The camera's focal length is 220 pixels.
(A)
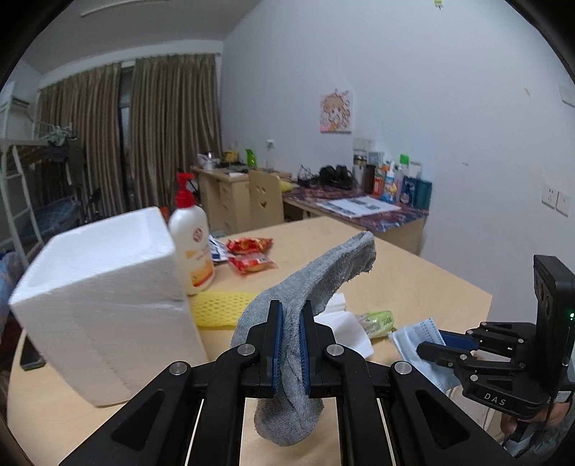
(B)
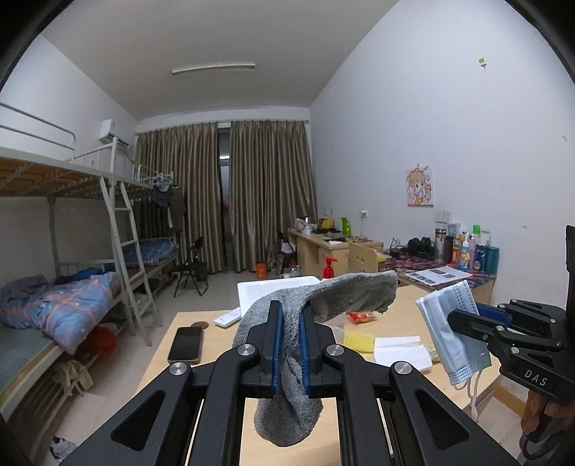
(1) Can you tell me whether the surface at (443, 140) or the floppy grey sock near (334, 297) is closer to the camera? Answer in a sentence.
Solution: For the surface at (443, 140) versus the floppy grey sock near (334, 297), closer to the camera is the floppy grey sock near (334, 297).
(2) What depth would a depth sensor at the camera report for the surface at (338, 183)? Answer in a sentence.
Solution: The surface at (338, 183) lies at roughly 2862 mm from the camera.
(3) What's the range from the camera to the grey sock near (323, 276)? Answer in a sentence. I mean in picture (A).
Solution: The camera sees the grey sock near (323, 276) at a depth of 133 mm.
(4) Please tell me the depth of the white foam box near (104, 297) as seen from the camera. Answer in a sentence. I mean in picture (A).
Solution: The depth at the white foam box near (104, 297) is 118 mm.
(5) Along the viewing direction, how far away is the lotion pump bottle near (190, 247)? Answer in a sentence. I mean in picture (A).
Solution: The lotion pump bottle near (190, 247) appears at a camera distance of 313 mm.
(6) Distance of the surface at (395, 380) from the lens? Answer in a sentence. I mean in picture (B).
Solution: From where the picture was taken, the surface at (395, 380) is about 60 mm away.
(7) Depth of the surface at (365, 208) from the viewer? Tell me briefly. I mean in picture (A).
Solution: The depth at the surface at (365, 208) is 843 mm.
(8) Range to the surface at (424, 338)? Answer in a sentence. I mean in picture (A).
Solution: The distance from the camera to the surface at (424, 338) is 166 mm.
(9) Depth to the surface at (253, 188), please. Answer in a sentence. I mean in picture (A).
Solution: The z-distance from the camera to the surface at (253, 188) is 1186 mm.
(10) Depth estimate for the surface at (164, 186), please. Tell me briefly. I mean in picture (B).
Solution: The surface at (164, 186) is at a depth of 2533 mm.
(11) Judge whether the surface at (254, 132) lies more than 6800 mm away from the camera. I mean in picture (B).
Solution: no
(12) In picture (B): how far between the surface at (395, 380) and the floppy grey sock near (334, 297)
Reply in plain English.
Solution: Straight-line distance, the surface at (395, 380) to the floppy grey sock near (334, 297): 75 mm.
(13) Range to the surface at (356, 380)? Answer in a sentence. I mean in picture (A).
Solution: In camera coordinates, the surface at (356, 380) has a depth of 61 mm.
